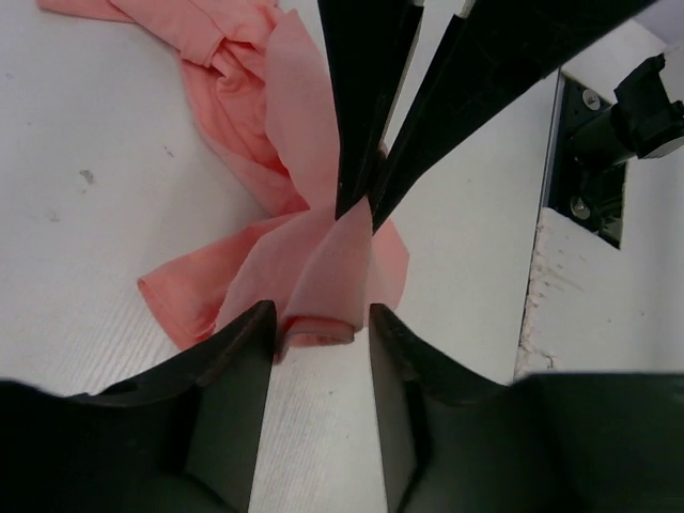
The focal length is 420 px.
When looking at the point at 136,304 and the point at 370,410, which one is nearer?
the point at 136,304

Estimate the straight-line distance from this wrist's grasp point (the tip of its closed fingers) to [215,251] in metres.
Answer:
0.190

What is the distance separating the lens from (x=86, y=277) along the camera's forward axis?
286mm

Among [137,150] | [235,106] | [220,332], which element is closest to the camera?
[220,332]

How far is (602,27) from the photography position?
61 mm

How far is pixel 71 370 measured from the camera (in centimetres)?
27.0

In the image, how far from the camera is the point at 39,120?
299 mm

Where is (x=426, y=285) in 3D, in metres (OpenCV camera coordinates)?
(0.082, 0.021, 0.384)

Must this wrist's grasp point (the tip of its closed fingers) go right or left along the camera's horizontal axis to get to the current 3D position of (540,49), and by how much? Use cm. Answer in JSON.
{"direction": "right", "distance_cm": 3.8}

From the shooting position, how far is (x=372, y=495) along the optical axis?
0.322 m

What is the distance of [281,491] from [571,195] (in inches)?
16.99

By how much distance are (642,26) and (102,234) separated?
79.6 centimetres

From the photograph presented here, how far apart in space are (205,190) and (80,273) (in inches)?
4.21

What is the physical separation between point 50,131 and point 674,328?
66.7 centimetres

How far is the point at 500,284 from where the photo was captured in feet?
1.363

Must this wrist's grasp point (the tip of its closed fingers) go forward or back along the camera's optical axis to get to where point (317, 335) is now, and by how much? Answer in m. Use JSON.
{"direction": "back", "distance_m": 0.031}

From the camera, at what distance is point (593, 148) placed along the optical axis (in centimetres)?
46.8

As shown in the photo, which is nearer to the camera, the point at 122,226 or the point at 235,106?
the point at 122,226

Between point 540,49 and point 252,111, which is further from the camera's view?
point 252,111

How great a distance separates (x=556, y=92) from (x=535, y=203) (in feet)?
0.551

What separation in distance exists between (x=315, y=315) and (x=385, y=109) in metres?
0.056

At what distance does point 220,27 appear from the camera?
33.7 centimetres

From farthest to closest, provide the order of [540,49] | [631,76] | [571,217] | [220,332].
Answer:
1. [571,217]
2. [631,76]
3. [220,332]
4. [540,49]

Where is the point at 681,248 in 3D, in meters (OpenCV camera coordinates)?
(0.448, -0.019, 0.538)

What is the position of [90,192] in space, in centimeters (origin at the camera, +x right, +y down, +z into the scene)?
(-17.9, -5.1, 30.0)

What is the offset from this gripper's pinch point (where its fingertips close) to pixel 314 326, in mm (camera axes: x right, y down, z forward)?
(-1, 1, -34)

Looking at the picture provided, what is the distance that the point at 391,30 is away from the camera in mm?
76
